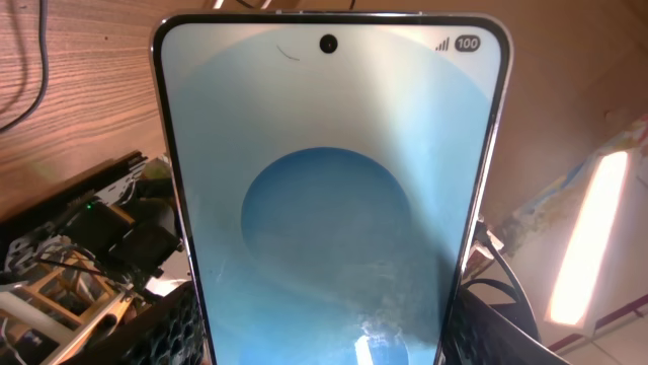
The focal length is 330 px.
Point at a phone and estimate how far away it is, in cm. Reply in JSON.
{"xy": [329, 110], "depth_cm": 6.9}
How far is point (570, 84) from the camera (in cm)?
71.3
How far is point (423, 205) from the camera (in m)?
0.076
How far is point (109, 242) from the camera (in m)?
0.451
